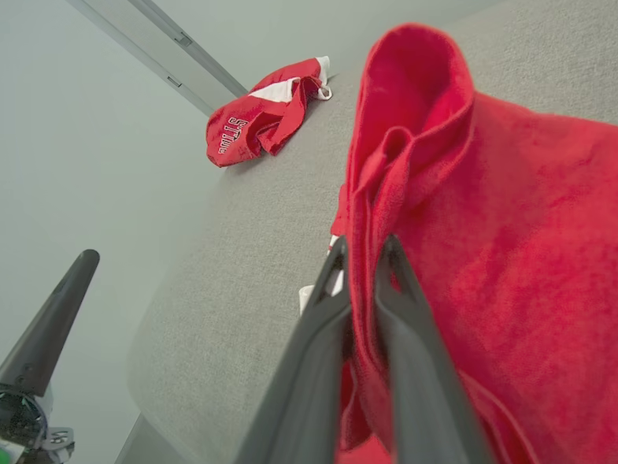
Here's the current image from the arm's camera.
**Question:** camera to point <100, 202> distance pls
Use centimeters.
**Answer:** 85.5

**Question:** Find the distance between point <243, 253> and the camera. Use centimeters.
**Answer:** 42.4

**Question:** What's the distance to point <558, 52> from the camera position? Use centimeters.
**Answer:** 24.8

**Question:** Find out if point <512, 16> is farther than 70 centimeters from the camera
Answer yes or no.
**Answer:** No.

